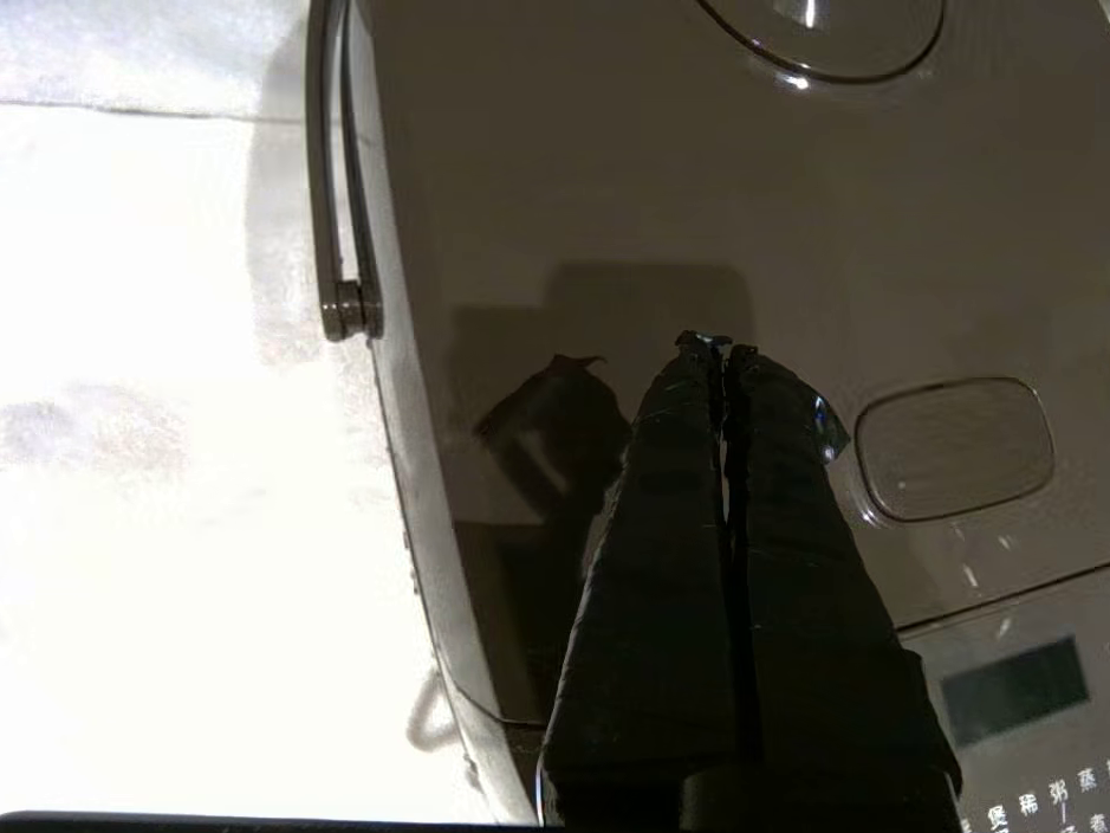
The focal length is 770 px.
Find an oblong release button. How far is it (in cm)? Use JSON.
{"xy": [954, 447], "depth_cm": 18.4}
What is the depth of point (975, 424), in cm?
18.7
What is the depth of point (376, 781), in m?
0.327
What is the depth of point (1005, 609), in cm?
17.9
